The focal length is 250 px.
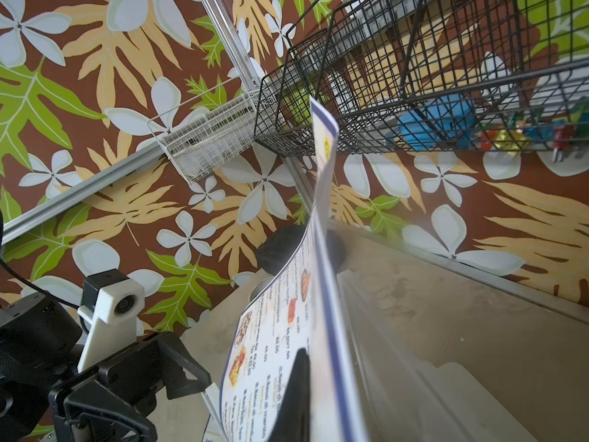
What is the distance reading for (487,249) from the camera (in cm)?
38.9

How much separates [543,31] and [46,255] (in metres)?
0.88

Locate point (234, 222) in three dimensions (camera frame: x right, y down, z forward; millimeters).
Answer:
(-178, 5, 765)

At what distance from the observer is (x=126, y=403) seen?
0.22 meters

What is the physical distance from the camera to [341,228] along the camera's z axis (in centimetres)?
73.6

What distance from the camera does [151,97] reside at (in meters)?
0.61

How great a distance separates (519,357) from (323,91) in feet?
1.63

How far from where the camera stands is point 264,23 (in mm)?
524

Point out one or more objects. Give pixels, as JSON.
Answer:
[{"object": "held menu", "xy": [285, 306]}]

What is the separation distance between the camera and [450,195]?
1.279ft

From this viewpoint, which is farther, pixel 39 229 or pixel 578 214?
pixel 39 229

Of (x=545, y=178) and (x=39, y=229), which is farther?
(x=39, y=229)

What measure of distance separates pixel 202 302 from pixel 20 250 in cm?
40.6

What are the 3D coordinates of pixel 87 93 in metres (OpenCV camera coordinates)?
(-0.446, -0.256, 0.561)

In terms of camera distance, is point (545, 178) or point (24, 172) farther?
point (24, 172)

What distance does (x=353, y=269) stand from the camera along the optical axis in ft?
1.81

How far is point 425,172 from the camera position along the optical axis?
0.41 meters

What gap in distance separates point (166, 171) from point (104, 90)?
19.6 cm
